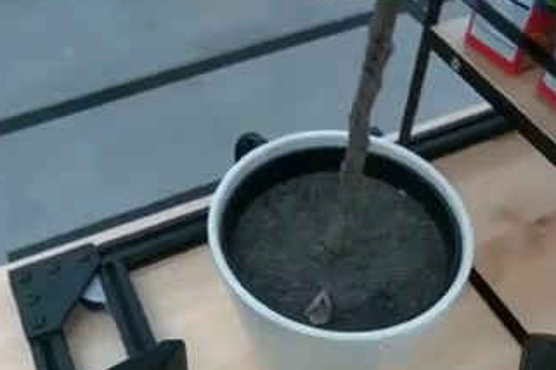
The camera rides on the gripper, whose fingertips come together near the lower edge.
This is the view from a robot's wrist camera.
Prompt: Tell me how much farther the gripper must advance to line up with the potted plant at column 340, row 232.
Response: 17.3cm

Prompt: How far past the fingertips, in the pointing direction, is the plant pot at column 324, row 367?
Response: 14.7cm

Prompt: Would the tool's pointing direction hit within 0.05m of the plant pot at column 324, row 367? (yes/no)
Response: no

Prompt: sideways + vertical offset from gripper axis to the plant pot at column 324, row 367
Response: right by 0.1cm, down by 8.6cm

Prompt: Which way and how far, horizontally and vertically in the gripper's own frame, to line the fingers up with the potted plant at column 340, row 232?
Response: right by 0.9cm, down by 2.4cm

